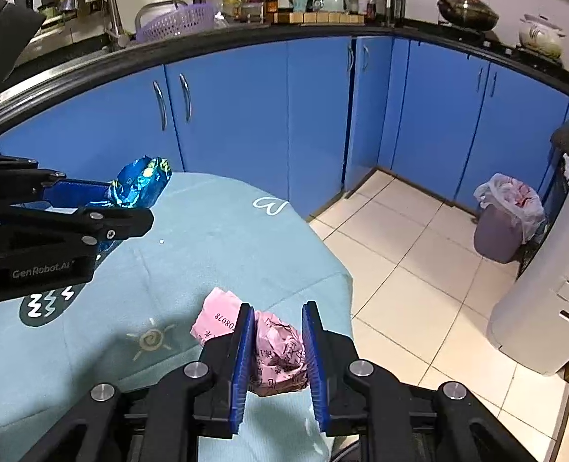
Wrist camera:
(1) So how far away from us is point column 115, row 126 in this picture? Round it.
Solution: 52cm
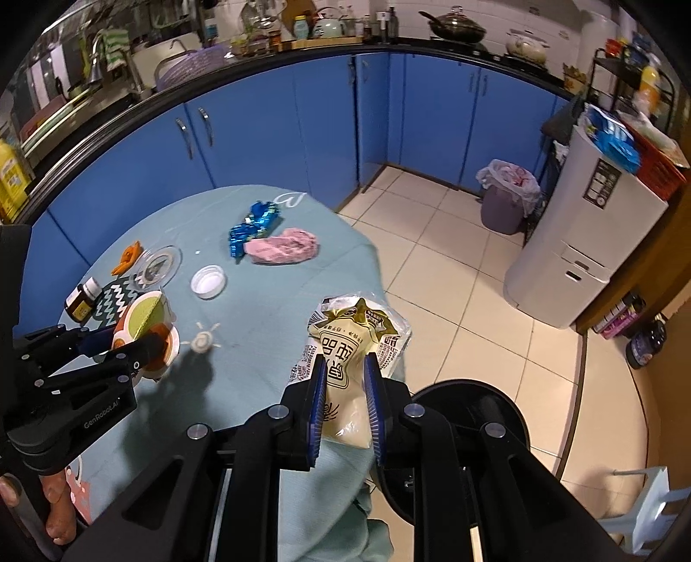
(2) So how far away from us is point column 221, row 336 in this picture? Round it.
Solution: 23cm
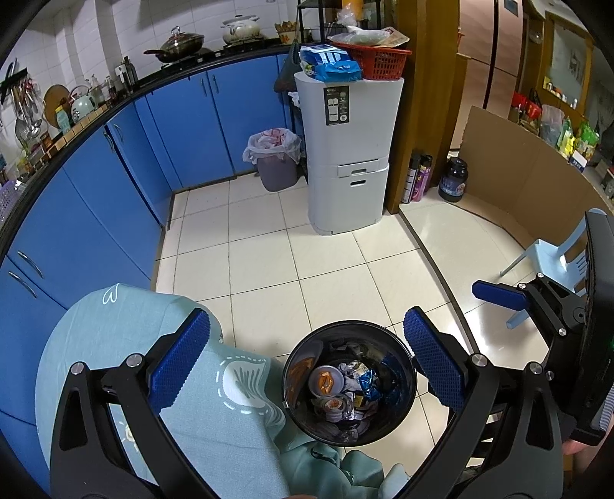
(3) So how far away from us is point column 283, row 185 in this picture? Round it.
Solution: 134cm
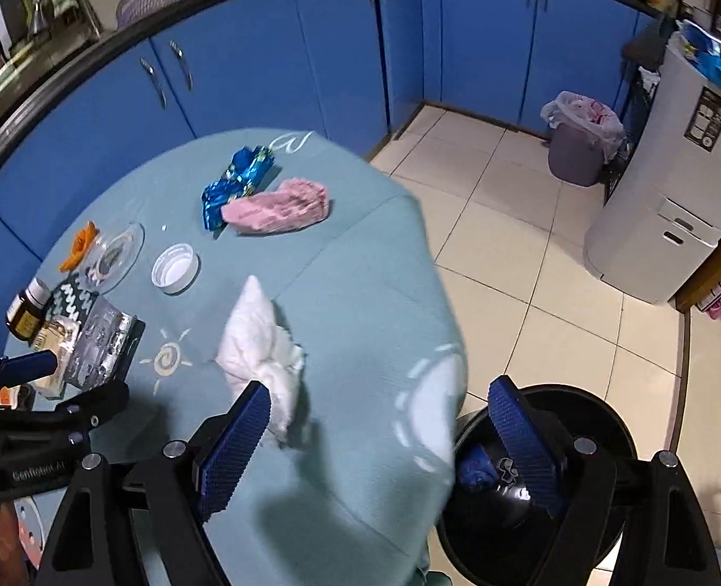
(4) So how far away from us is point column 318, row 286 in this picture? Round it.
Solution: 20cm
